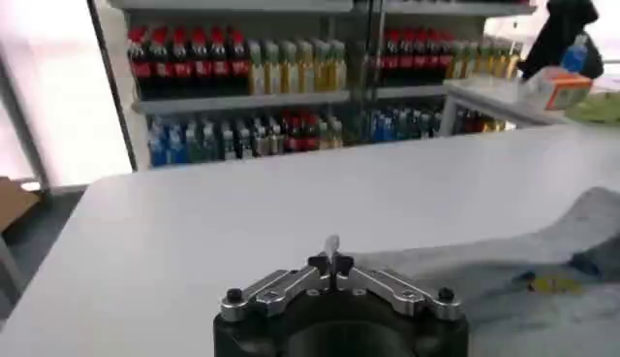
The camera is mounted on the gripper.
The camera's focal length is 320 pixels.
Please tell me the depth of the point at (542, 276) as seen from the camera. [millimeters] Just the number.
363
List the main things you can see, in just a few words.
Gripper, table, crumpled cloth, shelves, drink bottles
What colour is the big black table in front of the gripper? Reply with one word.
White
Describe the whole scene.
A gripper is held over a pale, mostly bare surface, with a crumpled greyish cloth lying to the right. Behind it are shelves stocked with rows of bottled drinks, and a few other items sit on another surface at the far right.
